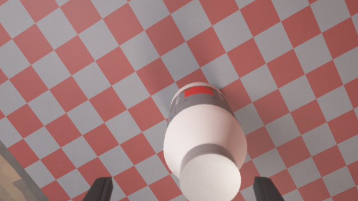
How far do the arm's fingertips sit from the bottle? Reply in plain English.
roughly 0.9 inches
